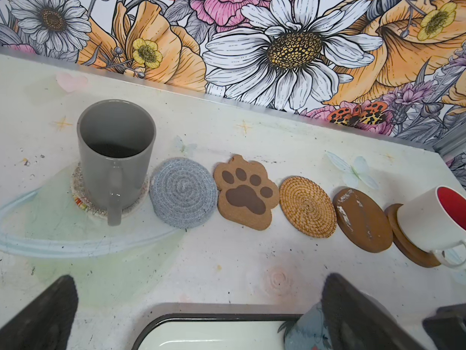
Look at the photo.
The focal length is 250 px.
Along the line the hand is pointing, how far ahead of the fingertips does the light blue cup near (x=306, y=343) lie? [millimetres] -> approximately 79 millimetres
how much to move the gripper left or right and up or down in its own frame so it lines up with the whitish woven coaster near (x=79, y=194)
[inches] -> 6.2 inches left, then 4.6 inches down
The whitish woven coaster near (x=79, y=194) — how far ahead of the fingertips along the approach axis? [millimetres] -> approximately 213 millimetres
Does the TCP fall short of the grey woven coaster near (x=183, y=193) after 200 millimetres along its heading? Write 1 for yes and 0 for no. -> 1
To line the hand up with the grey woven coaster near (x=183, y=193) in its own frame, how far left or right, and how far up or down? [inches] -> 0.9 inches left, then 5.6 inches down
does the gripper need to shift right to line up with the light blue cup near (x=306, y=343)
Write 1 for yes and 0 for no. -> 1
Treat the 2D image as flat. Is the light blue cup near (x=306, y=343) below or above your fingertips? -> below
